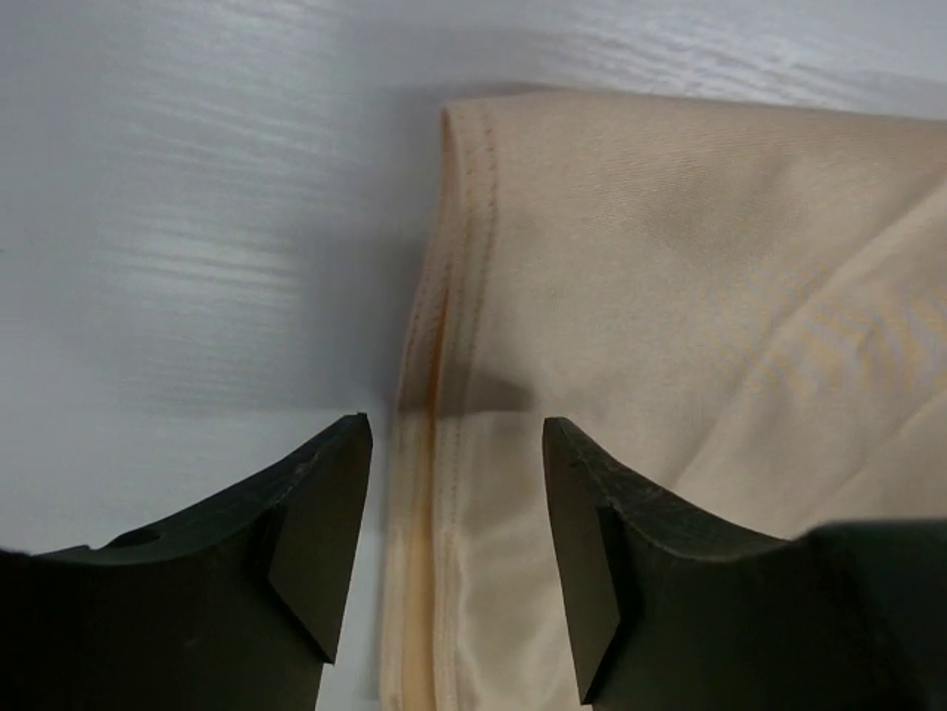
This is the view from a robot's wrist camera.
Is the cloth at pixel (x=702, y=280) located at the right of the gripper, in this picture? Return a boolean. True
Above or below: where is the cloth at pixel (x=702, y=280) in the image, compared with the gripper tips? Above
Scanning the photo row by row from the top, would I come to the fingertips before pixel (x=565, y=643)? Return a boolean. True
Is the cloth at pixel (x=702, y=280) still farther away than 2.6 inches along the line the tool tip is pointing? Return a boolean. False
